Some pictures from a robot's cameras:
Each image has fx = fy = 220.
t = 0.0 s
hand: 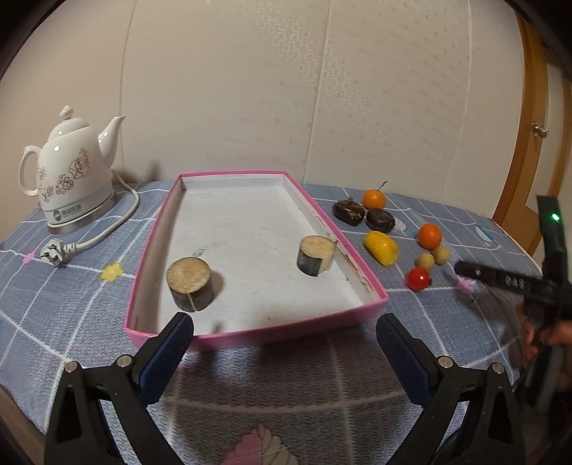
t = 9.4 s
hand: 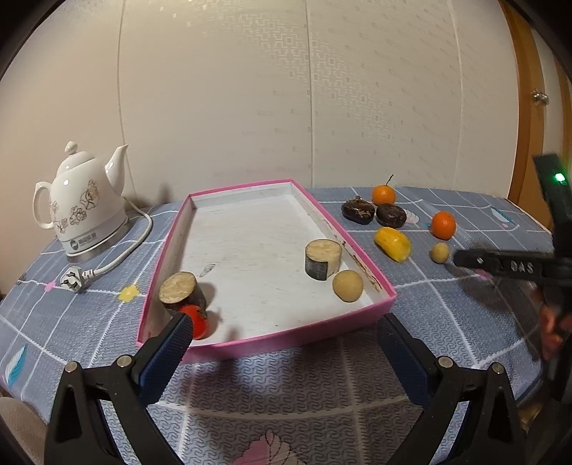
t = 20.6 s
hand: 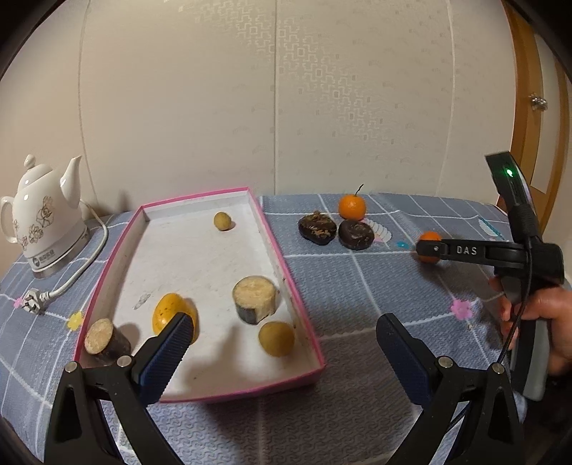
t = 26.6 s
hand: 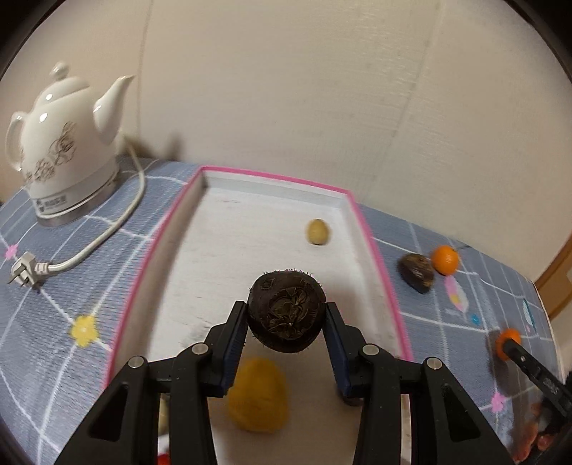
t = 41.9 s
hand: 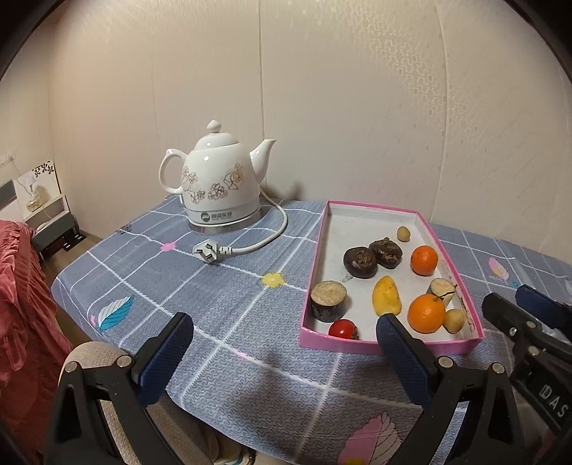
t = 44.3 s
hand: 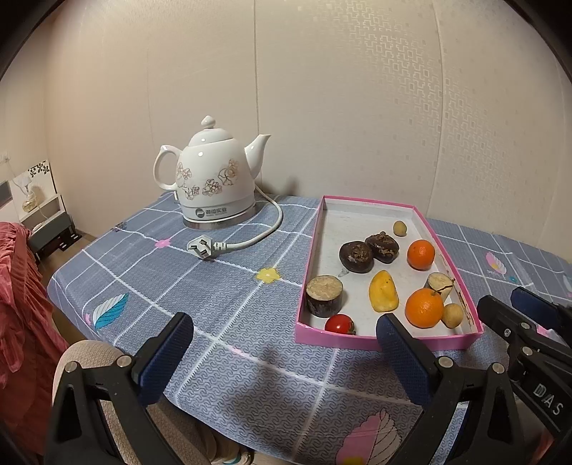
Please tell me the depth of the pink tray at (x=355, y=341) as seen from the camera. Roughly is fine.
About 6 inches.
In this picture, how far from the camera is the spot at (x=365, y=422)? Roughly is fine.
About 4 inches.
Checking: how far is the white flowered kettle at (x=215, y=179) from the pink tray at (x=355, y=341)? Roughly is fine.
About 12 inches.
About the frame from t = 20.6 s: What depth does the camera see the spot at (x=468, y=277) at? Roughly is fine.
About 8 inches.
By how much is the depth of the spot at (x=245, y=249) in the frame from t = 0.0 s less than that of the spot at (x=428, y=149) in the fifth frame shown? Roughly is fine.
4 inches.
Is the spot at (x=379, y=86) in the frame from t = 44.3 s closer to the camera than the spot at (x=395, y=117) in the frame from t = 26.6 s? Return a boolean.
False
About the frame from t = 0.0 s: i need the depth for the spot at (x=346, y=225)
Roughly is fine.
About 12 inches.
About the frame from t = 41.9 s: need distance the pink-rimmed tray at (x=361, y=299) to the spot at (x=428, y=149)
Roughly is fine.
About 14 inches.
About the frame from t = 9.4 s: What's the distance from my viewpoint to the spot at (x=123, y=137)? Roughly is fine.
About 13 inches.
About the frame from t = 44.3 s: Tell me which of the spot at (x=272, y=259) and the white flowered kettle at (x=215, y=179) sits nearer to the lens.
The spot at (x=272, y=259).
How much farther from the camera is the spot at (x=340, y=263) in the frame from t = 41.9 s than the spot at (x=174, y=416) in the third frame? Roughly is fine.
7 inches.
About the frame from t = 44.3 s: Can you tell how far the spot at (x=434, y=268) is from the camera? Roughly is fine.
About 10 inches.
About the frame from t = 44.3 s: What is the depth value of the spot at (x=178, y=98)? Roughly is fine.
About 17 inches.
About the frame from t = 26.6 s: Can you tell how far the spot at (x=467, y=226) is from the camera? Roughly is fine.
About 12 inches.
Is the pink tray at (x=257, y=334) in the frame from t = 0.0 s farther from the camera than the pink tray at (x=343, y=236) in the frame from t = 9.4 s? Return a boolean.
False
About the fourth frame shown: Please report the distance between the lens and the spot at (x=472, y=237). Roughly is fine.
About 12 inches.
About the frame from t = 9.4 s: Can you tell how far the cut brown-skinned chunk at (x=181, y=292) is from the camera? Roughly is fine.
About 6 inches.
